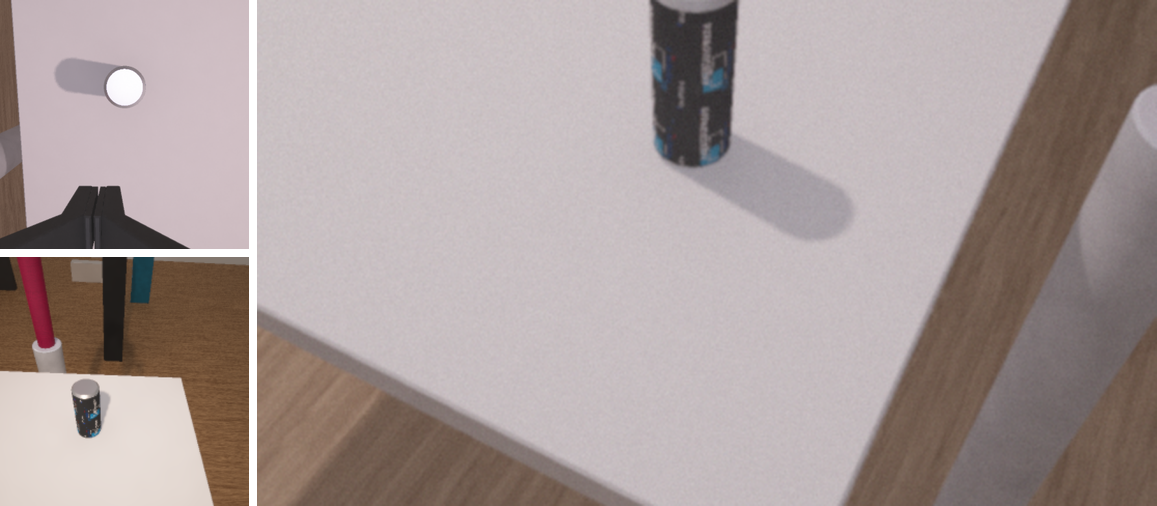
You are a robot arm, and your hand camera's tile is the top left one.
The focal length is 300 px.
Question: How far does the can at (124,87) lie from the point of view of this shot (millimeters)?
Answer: Roughly 378 mm.

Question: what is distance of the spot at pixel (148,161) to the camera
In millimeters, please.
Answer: Roughly 532 mm.

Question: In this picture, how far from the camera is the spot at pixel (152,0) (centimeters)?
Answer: Roughly 48.6 cm.

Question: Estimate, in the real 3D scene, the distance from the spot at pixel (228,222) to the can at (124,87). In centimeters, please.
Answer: Roughly 33.2 cm.

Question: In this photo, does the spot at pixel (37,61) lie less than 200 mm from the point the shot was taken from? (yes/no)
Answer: No.

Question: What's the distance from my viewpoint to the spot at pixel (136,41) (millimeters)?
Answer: Roughly 497 mm.

